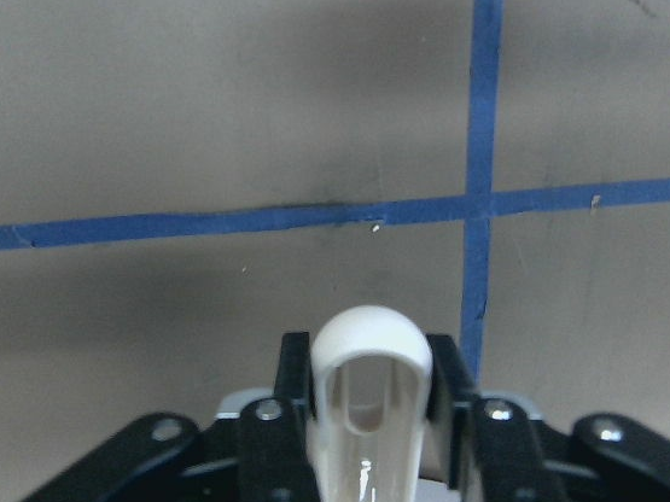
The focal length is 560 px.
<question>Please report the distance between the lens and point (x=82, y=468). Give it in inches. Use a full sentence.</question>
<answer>The estimated depth of point (x=82, y=468) from the camera is 3.5 in.</answer>
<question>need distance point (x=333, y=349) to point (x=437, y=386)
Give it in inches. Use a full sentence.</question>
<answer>Point (x=333, y=349) and point (x=437, y=386) are 1.0 in apart.</answer>
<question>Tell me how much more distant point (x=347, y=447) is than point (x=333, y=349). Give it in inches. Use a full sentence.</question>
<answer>From the viewpoint, point (x=347, y=447) is farther than point (x=333, y=349) by approximately 0.9 in.</answer>
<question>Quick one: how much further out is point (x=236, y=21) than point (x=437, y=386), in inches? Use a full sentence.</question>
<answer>The camera's distance to point (x=236, y=21) is greater than its distance to point (x=437, y=386) by 1.8 in.</answer>
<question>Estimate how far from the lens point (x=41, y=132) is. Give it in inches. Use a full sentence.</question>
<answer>Point (x=41, y=132) sits 7.3 in from the camera.</answer>
